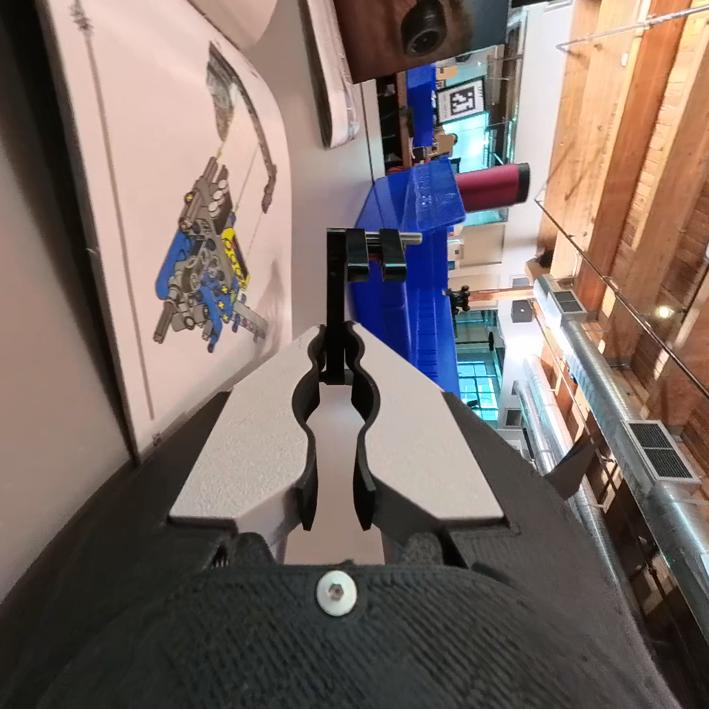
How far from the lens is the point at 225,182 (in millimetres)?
104

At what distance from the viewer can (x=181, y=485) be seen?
6.7 centimetres

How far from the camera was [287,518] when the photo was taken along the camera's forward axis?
7.1 centimetres

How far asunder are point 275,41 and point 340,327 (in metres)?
0.162

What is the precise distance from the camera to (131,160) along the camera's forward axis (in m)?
0.070

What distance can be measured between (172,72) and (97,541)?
0.345 feet

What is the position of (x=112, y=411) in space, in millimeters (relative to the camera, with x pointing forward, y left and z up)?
(77, 57, -14)

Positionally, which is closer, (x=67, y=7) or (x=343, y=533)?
(x=67, y=7)

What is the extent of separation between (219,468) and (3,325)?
4.7 cm

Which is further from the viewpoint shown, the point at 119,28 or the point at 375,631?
the point at 119,28

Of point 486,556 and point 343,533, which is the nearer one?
point 486,556

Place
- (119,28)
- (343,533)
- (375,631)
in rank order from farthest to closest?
(343,533)
(119,28)
(375,631)

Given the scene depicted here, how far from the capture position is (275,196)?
0.137 meters

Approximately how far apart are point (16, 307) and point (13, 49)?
0.158 ft

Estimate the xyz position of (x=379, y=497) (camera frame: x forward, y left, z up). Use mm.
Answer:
(70, -5, -30)

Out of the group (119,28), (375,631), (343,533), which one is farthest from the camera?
(343,533)

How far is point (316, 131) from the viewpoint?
0.238m

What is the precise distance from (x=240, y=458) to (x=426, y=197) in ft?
1.149

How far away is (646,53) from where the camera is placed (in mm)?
4000

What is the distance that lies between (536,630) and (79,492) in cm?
8.6

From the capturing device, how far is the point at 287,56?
0.192 metres

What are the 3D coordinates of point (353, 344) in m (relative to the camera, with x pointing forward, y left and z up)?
(0.120, 0.001, 0.003)

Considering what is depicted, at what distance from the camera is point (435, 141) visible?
3.641m
